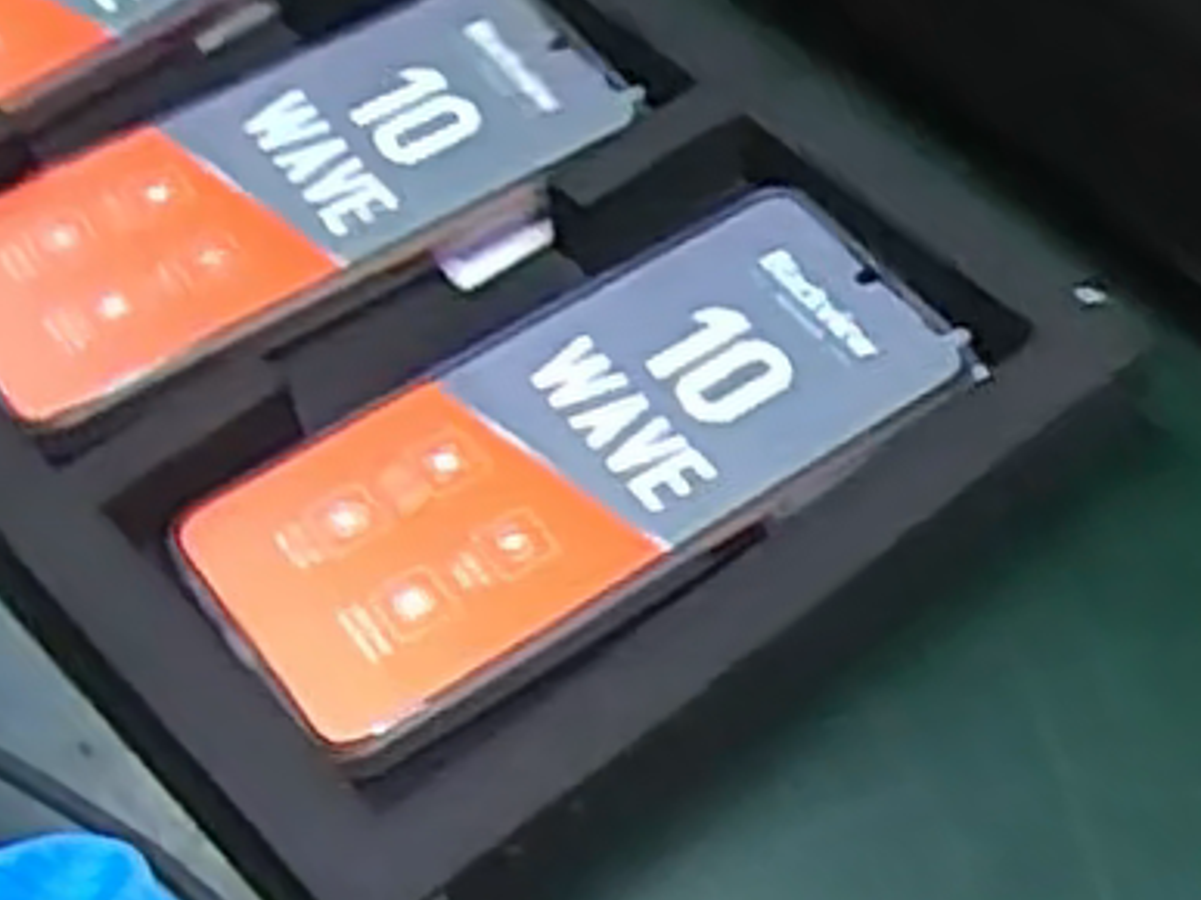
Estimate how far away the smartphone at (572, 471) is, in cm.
44.6
